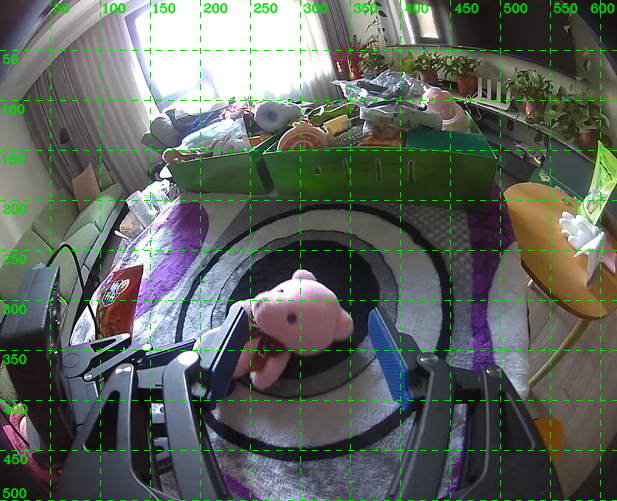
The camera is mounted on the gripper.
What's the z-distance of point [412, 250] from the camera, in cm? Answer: 20.1 cm, roughly.
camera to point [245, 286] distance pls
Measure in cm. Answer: The camera is 22.2 cm from point [245, 286].
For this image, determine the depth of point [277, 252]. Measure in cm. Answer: It's about 24.4 cm away.
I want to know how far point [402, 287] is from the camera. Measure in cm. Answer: It's about 17.8 cm away.
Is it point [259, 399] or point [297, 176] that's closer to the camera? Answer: Point [259, 399] is closest.
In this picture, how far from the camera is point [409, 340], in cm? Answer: It's roughly 8.6 cm from the lens.
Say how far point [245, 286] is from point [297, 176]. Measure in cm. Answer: I get 15.1 cm.
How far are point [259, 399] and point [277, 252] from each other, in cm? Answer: Looks like 14.6 cm.
